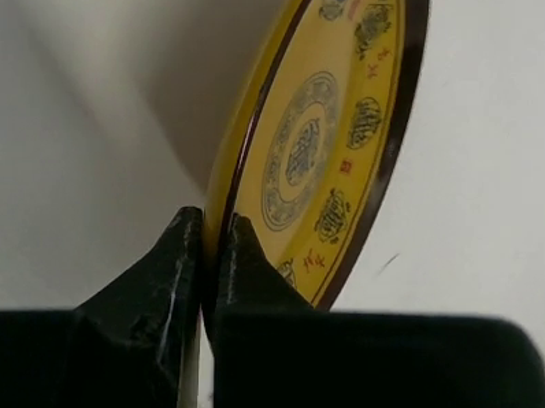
the dark yellow patterned plate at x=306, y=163 offset from gripper (L/R): Right: 0.031m.
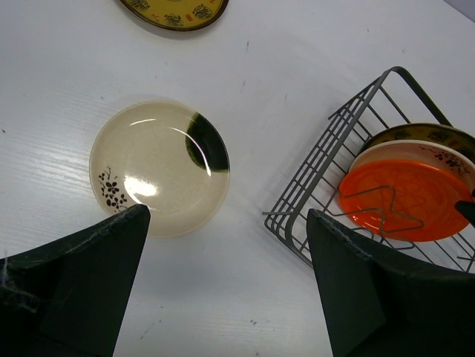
the dark yellow patterned plate at x=175, y=15 offset from gripper (L/R): Left: 0.071m.
